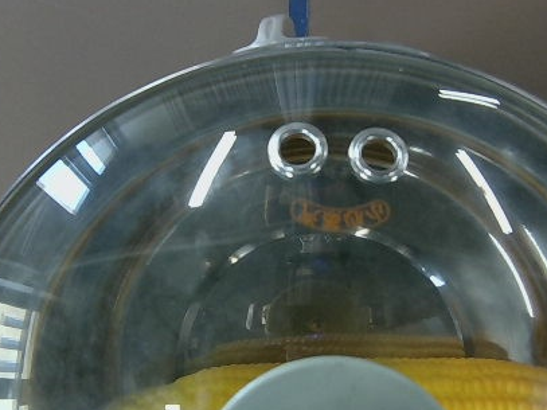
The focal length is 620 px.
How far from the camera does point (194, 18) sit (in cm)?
31.9

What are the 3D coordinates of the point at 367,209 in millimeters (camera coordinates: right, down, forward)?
(39, 2, 258)

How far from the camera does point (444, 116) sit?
0.626 feet

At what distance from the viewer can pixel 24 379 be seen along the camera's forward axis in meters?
0.200

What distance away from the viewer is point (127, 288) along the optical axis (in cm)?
24.1

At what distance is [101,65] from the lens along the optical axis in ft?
1.057

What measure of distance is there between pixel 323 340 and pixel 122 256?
103 mm

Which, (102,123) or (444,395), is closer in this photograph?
(102,123)

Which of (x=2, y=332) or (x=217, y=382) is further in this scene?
(x=217, y=382)

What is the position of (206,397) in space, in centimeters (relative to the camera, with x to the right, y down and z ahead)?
(-2.6, 7.3, 23.4)

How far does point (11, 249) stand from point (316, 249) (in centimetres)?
13.4

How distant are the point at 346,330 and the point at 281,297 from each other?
0.033m

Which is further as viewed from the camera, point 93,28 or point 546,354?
point 93,28

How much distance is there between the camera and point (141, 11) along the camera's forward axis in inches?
12.63

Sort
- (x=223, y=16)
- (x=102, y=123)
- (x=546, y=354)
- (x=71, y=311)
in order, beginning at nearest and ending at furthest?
(x=102, y=123)
(x=71, y=311)
(x=546, y=354)
(x=223, y=16)

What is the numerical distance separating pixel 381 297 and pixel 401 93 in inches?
4.25

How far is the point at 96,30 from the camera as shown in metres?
0.322

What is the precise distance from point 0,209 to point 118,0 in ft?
0.568

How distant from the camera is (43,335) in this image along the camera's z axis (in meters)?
0.201

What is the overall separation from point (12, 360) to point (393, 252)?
15.2 centimetres

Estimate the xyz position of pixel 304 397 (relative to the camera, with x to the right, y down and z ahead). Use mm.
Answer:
(7, 42, 134)

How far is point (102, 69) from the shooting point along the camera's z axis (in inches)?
12.69

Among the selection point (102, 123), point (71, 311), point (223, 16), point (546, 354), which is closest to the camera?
point (102, 123)
